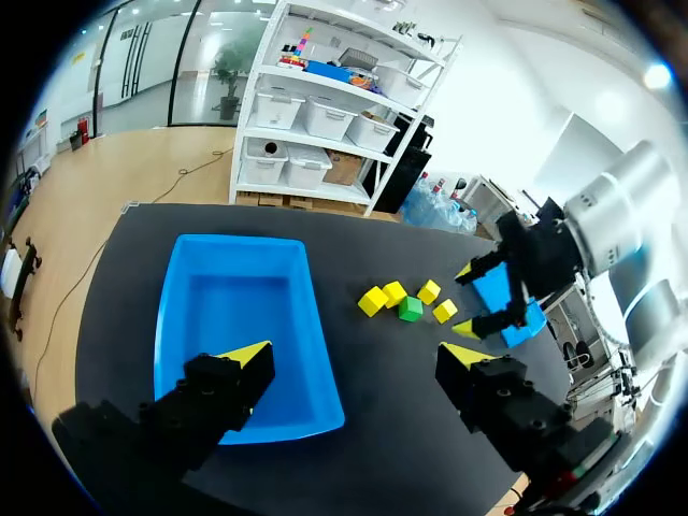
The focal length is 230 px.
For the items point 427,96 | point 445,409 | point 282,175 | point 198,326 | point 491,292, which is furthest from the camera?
point 282,175

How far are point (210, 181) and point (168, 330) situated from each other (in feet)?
5.541

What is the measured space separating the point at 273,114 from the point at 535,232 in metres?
1.401

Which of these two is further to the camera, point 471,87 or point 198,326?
point 471,87

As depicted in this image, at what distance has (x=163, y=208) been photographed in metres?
0.298

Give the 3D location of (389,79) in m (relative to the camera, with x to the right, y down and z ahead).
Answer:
(0.228, -1.194, 1.099)

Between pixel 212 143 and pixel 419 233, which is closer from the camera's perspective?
pixel 419 233

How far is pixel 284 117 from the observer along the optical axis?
1113 millimetres

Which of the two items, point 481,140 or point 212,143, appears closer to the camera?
point 212,143

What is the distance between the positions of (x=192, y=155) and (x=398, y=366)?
2261 millimetres

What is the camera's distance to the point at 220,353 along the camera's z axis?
217 mm

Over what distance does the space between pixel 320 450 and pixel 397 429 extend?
0.105 m

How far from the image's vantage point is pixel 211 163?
1531 mm

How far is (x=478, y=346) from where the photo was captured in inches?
15.43

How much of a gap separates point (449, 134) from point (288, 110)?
1629 mm

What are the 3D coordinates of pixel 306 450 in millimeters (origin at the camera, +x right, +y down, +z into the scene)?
(-52, 207, 181)

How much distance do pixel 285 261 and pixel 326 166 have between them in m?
1.318

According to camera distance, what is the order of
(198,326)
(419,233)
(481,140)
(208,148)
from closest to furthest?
(198,326) < (419,233) < (208,148) < (481,140)

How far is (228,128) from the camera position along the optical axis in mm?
2056

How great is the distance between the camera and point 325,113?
1.146 metres

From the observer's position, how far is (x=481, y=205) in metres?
2.667

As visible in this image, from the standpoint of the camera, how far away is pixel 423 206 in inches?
72.94

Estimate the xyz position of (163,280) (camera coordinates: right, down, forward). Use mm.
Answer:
(-267, 24, 233)
